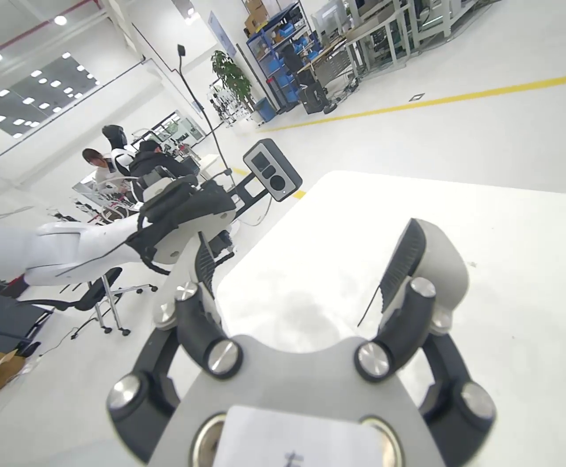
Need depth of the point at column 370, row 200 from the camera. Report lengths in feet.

2 feet

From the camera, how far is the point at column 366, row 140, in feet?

7 feet

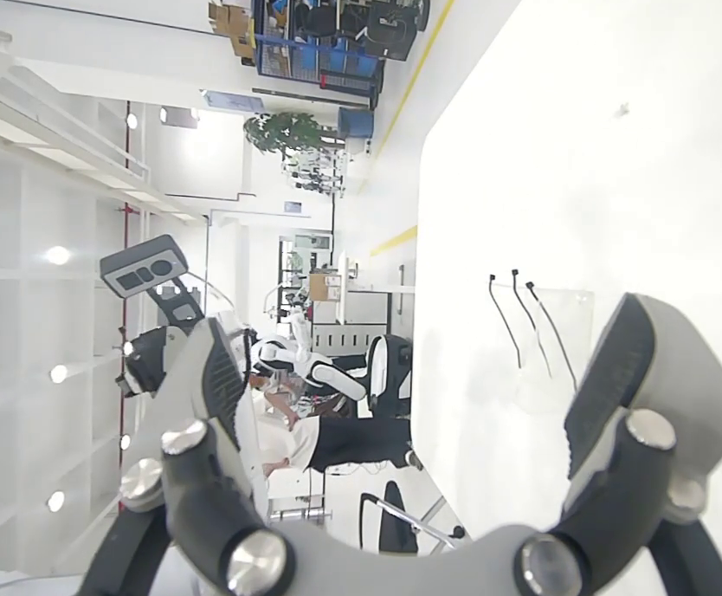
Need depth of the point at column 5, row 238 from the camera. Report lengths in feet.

16 feet

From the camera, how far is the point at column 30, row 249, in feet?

17 feet

